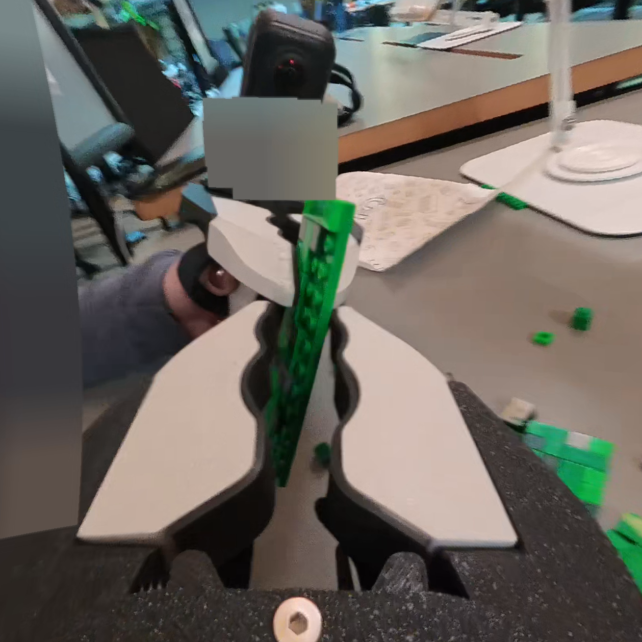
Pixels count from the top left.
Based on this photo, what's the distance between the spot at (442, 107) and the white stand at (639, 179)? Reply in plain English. Roughly 25.3 centimeters in a straight line.
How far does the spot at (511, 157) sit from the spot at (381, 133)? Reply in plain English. Somewhere around 16.3 centimeters.
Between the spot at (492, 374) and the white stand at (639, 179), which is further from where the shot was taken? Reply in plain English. It's the white stand at (639, 179).
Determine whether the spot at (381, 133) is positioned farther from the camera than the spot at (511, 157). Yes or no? yes
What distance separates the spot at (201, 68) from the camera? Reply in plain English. 128.7 centimeters.
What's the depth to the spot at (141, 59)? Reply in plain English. It's about 100.7 centimeters away.
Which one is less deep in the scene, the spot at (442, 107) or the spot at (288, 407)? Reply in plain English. Closer: the spot at (288, 407)
